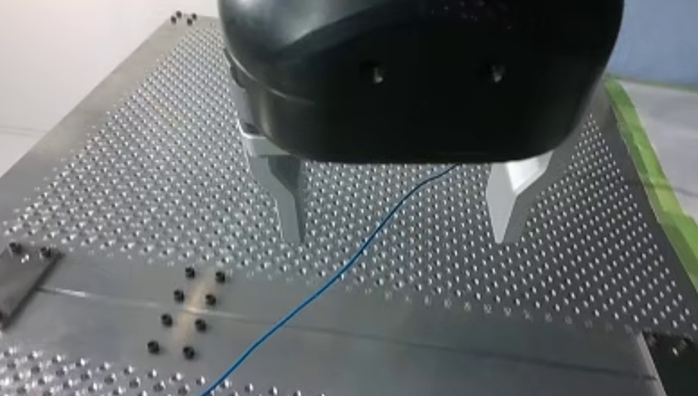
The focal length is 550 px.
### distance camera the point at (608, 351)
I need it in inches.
20.0in.

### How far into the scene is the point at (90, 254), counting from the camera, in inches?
21.6in.

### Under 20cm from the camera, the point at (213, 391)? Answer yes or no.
No.

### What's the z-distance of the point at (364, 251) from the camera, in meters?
0.589m.

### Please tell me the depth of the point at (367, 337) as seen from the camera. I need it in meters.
0.496m.

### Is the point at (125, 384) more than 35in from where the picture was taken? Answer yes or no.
No.

